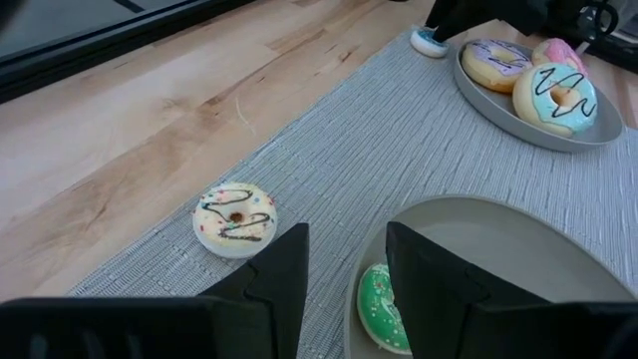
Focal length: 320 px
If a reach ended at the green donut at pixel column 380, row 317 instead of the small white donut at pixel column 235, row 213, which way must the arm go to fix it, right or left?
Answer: left
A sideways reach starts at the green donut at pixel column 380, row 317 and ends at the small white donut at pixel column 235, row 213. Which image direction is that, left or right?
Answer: left
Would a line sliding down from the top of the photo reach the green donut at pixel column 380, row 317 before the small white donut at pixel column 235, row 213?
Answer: no
